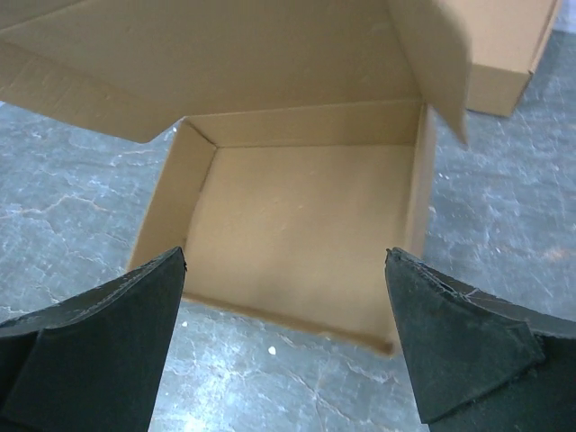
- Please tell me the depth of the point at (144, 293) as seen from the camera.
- Its depth is about 107 millimetres.
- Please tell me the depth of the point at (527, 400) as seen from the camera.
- Its depth is about 65 millimetres.
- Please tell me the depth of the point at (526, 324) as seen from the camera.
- Its depth is about 71 millimetres.
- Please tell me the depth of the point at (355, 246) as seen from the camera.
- Its depth is about 317 millimetres.
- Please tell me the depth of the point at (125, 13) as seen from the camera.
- Its depth is about 199 millimetres.
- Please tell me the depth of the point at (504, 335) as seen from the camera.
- Its depth is about 69 millimetres.
